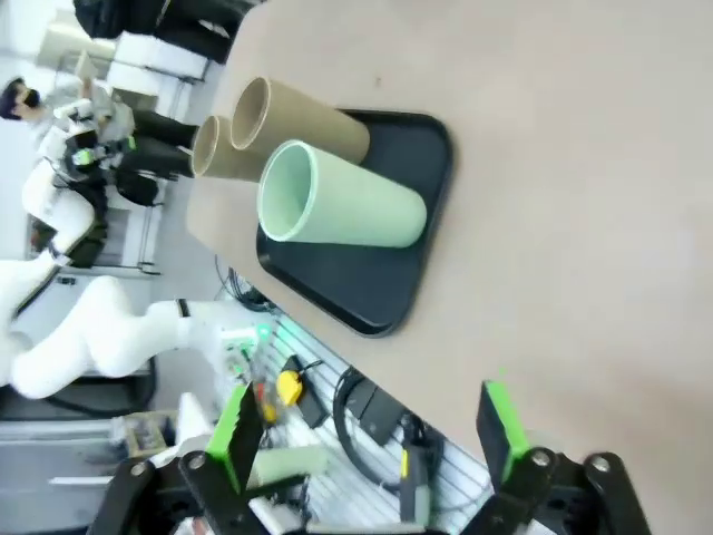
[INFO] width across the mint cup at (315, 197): 74 millimeters
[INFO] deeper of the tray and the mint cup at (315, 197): the tray
